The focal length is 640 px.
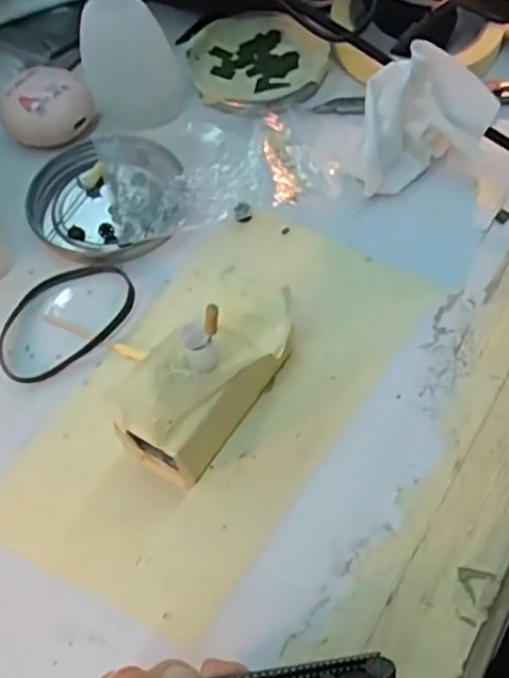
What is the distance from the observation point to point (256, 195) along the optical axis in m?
0.330

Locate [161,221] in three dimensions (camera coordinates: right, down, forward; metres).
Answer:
(-0.044, -0.055, 0.330)

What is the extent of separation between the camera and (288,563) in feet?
0.783

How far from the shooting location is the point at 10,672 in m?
0.232

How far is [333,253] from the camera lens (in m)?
0.316

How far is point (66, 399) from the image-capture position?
0.291 meters

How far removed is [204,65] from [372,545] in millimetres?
299

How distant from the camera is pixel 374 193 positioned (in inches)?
13.12

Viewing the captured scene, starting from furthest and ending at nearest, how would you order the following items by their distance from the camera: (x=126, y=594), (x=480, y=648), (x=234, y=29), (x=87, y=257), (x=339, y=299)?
(x=234, y=29) > (x=87, y=257) > (x=339, y=299) > (x=126, y=594) > (x=480, y=648)

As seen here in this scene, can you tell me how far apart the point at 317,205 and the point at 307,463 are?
5.36 inches

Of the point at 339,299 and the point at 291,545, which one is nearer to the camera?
the point at 291,545

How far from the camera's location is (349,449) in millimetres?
261

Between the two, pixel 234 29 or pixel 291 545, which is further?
pixel 234 29

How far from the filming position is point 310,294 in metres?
0.304

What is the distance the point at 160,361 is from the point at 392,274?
123 mm

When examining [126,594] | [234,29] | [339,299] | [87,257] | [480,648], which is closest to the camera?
[480,648]

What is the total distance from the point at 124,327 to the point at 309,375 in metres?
0.089

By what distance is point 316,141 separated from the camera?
356 mm

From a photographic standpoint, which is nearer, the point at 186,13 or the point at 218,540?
the point at 218,540

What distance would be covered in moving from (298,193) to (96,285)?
0.109m

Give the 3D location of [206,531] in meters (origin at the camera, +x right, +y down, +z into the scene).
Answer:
(-0.019, 0.077, 0.250)

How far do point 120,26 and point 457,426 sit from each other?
0.831 ft

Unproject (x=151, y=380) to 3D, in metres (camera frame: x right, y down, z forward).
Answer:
(-0.038, 0.017, 0.249)
